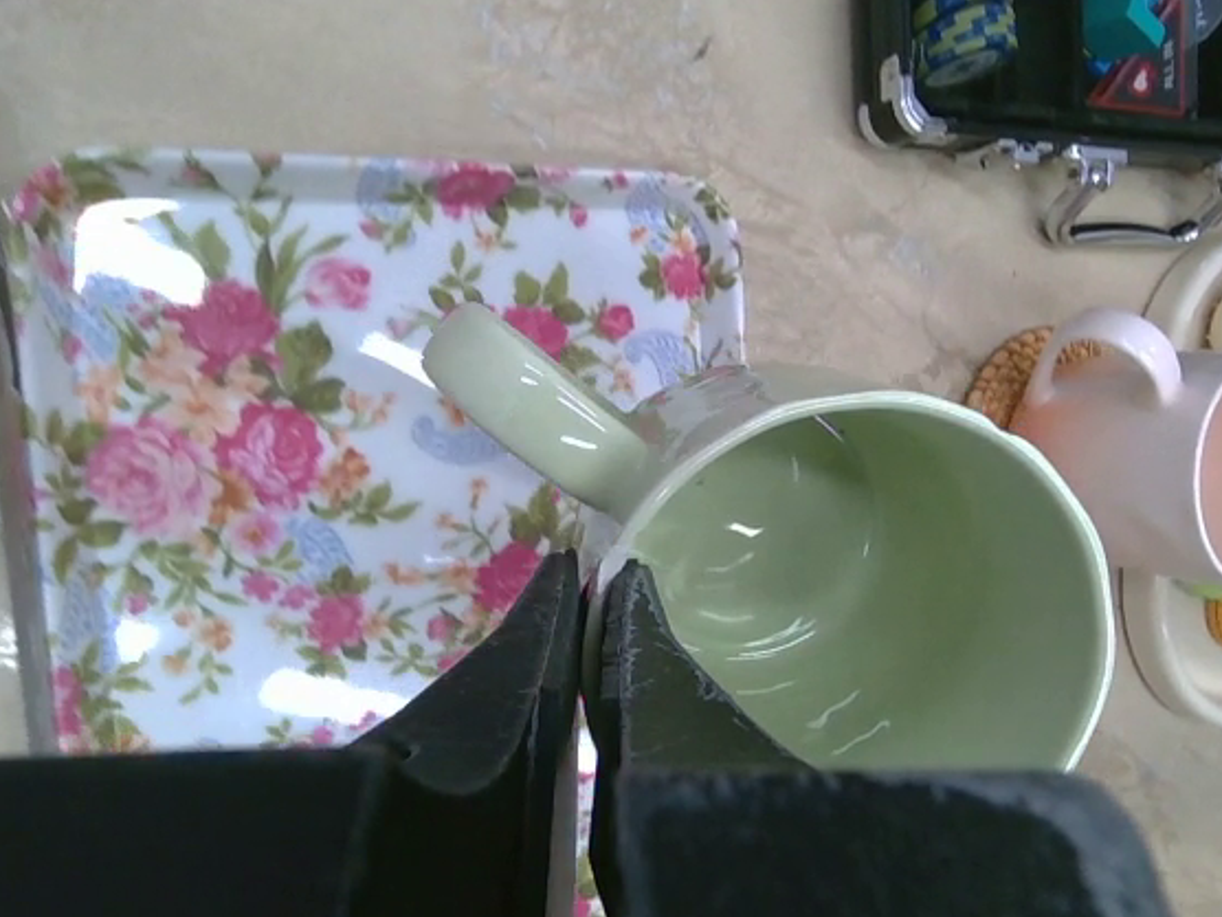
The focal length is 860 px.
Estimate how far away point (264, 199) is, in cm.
24.7
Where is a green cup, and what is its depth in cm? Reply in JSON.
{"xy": [878, 568], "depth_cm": 19.6}
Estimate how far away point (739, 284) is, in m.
0.297
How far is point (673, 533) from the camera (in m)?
0.189
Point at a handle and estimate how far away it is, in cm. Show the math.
Location: (506, 383)
Edges: (509, 447), (568, 373)
Size in the image = √((568 - 509)² + (447 - 373)²) = 95 px
True size ≈ 1.5 cm
Depth = focal length · true size / size in the image = 860 · 1.5 / 95 = 13.6 cm
